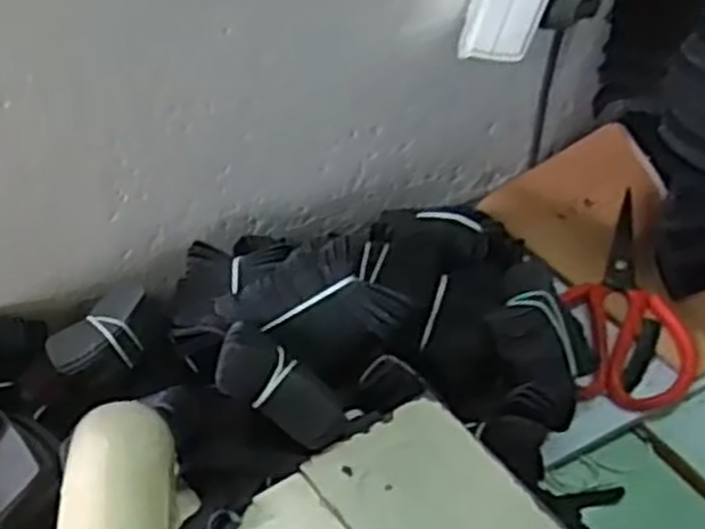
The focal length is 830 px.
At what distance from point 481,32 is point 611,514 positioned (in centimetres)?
32.2

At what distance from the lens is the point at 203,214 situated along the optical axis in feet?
1.83

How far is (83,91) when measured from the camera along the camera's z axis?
42.9 cm

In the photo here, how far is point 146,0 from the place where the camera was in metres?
0.42

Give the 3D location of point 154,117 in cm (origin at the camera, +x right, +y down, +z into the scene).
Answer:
(-11.3, -8.4, 47.1)

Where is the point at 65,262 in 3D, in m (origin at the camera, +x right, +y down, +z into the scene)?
(-0.180, -0.003, 0.505)

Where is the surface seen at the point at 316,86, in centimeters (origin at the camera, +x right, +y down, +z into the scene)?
(-2.8, -10.9, 54.3)

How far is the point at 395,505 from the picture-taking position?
0.43m

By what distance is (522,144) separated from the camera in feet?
2.44

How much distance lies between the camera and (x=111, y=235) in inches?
20.22

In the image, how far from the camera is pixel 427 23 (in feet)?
1.88

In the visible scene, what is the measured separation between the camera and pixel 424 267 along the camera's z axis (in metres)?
0.59

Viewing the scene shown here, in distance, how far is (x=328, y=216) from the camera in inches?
25.69

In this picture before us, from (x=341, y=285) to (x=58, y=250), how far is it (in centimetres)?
17.2
